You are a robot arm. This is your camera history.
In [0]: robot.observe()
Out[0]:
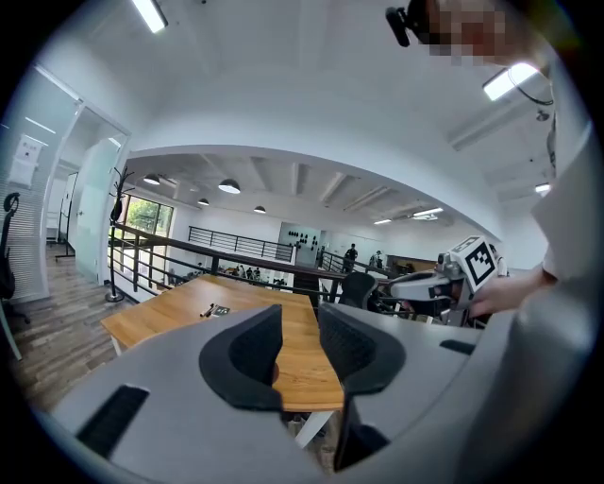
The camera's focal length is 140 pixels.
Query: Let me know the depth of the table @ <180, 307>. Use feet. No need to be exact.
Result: 2 feet.
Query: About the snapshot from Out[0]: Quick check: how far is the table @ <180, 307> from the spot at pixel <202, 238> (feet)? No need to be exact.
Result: 26 feet.
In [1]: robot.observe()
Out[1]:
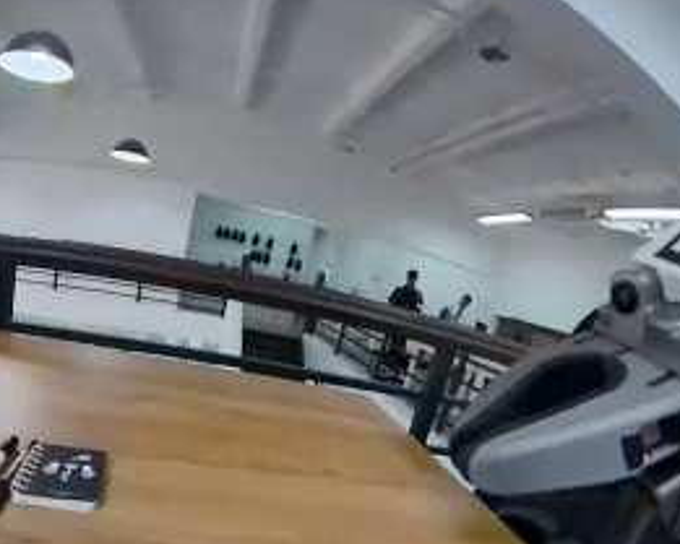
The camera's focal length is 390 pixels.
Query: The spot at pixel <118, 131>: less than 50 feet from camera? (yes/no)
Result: Yes.
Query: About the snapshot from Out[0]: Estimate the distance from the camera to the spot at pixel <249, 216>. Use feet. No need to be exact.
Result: 24 feet.
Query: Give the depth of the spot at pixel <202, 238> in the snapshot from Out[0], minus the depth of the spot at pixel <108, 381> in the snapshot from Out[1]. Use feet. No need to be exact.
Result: 21 feet.
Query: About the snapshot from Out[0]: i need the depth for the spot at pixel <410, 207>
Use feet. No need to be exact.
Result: 16 feet.
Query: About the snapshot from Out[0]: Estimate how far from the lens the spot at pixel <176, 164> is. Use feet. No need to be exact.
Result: 13 feet.
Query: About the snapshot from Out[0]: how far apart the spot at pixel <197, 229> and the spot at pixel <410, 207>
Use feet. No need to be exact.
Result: 34 feet.
